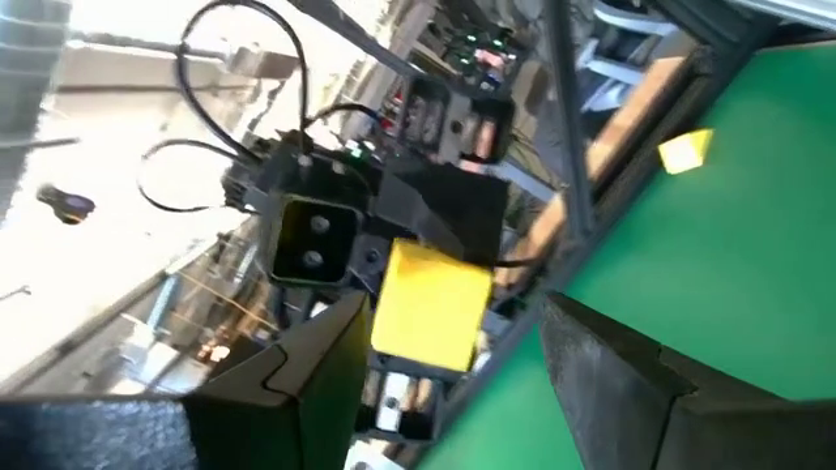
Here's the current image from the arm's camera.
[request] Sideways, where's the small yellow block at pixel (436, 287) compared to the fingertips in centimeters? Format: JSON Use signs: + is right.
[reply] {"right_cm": -0.5}
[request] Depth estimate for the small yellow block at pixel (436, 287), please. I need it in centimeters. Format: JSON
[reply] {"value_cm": 13.5}
